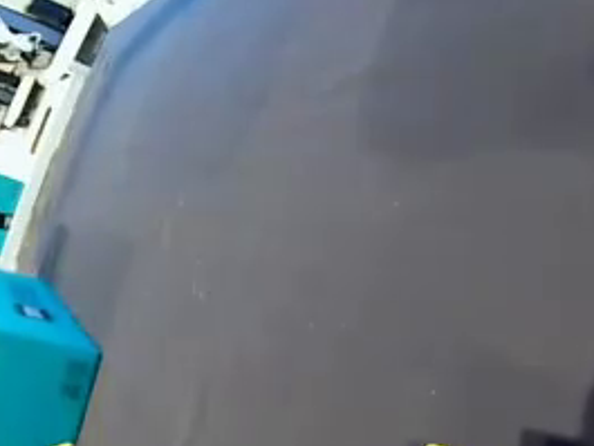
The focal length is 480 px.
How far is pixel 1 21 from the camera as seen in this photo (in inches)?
129.00

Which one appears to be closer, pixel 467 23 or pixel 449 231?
pixel 449 231

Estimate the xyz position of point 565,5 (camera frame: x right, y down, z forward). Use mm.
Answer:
(178, -146, 251)

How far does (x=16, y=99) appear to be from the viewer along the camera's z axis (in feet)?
16.197

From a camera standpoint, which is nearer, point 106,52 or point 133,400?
point 133,400

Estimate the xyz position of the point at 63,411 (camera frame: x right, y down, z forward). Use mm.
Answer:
(-275, 220, 481)

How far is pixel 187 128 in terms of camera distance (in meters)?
0.544

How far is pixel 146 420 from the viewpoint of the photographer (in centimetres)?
40.6

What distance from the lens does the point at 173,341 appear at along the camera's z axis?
416 mm

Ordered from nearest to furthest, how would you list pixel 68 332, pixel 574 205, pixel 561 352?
1. pixel 561 352
2. pixel 574 205
3. pixel 68 332

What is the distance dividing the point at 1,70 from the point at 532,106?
20.658 feet

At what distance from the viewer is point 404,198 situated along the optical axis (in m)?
0.296

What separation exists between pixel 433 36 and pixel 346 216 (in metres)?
0.151

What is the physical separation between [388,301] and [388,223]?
0.167 ft

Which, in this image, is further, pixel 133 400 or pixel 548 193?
pixel 133 400

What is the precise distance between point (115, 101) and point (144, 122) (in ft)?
0.657

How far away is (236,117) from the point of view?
0.473 metres

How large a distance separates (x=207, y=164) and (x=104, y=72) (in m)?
0.649

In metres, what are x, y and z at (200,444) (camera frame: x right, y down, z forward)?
(-0.075, 0.177, 0.344)

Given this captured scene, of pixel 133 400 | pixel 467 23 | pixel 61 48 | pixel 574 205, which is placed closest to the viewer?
pixel 574 205

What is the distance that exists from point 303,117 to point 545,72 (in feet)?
0.673

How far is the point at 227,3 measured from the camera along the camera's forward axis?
606 mm

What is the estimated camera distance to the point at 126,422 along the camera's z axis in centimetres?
43.0
